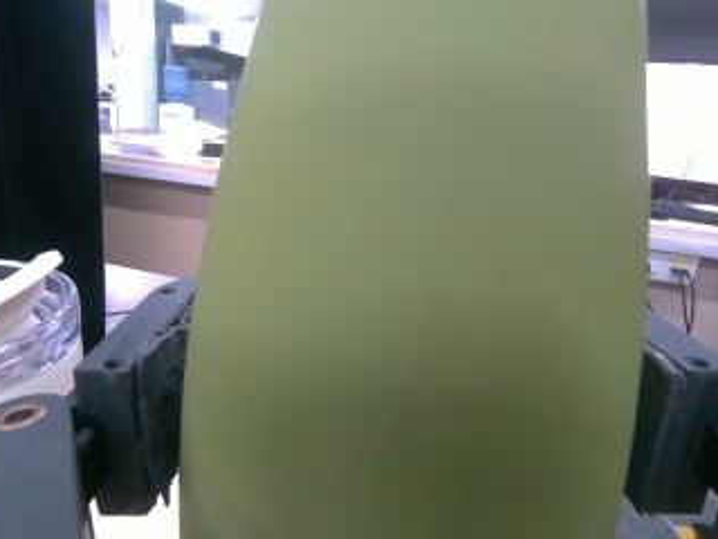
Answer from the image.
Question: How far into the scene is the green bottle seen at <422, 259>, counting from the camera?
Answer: 5.6 cm.

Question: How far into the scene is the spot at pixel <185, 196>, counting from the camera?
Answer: 160.0 cm.

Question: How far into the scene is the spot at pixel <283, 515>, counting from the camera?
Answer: 6.1 cm.

